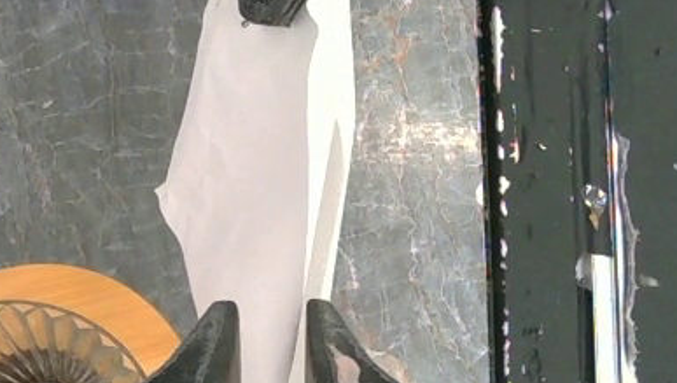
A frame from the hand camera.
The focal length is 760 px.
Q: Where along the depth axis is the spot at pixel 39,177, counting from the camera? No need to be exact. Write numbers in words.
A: thirty-seven centimetres
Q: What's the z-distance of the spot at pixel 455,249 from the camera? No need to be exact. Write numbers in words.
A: forty centimetres
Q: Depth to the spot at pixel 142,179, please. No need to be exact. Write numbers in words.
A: thirty-eight centimetres
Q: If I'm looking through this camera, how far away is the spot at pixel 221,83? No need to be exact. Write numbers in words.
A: nineteen centimetres
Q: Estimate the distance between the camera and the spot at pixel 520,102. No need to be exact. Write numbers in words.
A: forty-one centimetres
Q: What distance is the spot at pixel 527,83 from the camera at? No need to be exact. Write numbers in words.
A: forty-one centimetres
